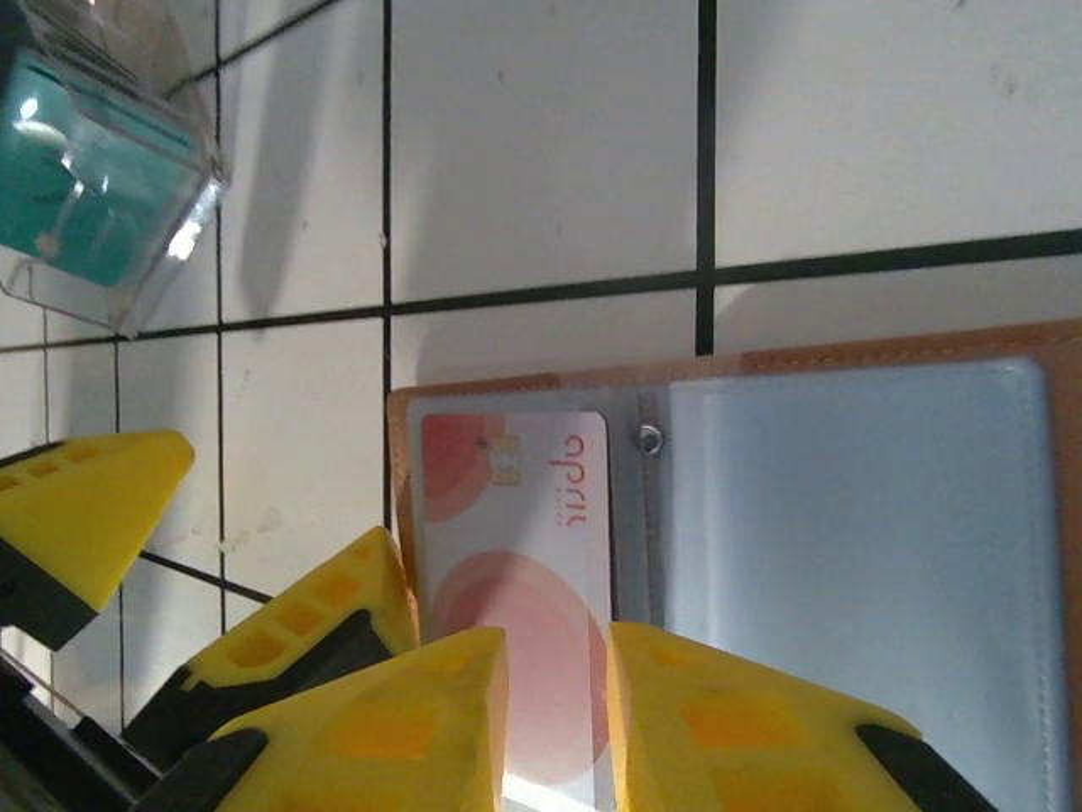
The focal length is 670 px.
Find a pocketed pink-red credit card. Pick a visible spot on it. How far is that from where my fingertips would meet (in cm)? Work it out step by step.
Where the fingertips would meet: pixel (555, 659), depth ≈ 9.3 cm
Pocketed pink-red credit card: pixel (508, 542), depth ≈ 15.4 cm
Forward = object depth − fingertip depth = 15.4 − 9.3 = 6.1 cm
Right of the fingertips ≈ -1.0 cm
Down from the fingertips ≈ -0.5 cm
Straight-line distance = √(forward² + right² + down²) = √(6.1² + (-1.0)² + (-0.5)²) = 6.2 cm
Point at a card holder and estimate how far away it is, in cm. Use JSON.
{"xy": [846, 510], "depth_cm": 11.7}
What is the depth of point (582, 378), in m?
0.15
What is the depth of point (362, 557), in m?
0.17
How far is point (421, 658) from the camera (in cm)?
7.9
